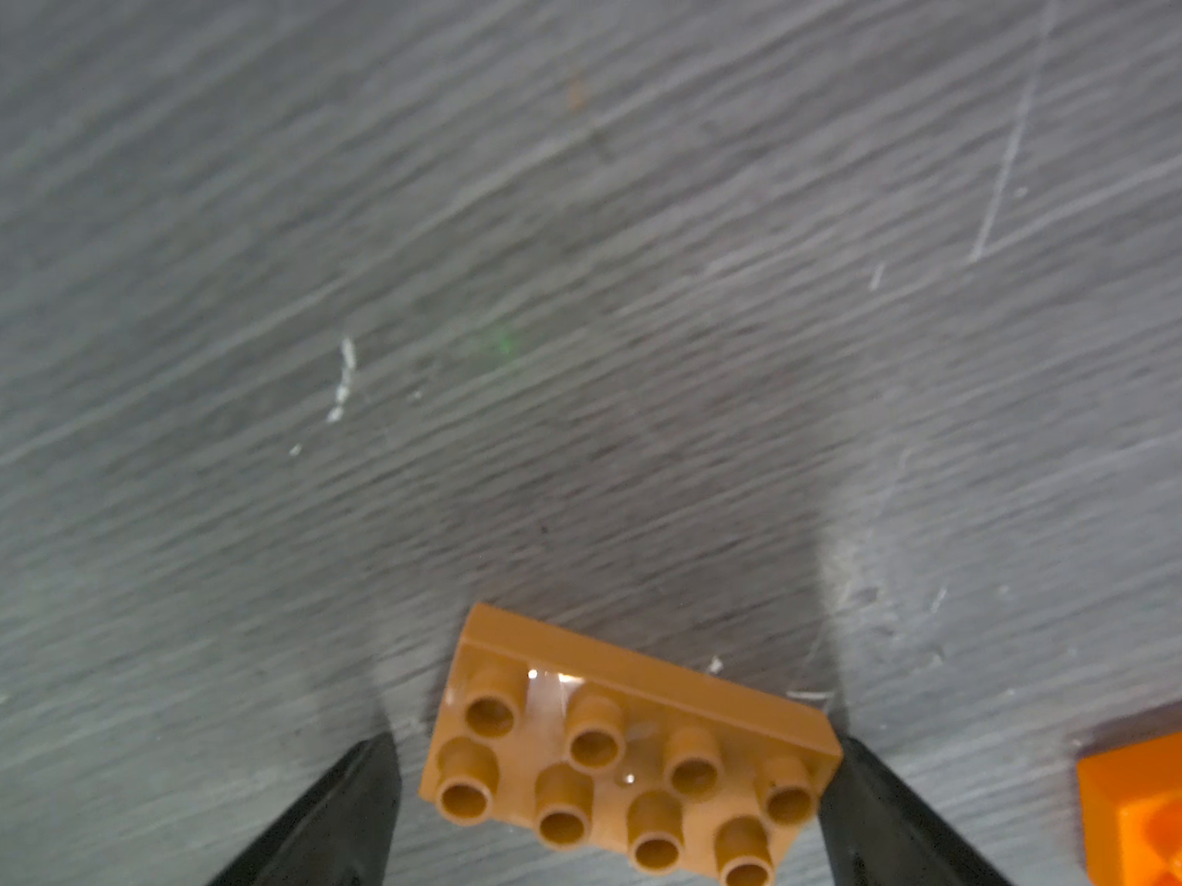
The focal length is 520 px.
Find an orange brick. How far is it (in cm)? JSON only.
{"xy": [594, 744], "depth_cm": 8.0}
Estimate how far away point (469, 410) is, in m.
0.073
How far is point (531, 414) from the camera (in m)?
0.073
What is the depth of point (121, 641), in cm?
8.7
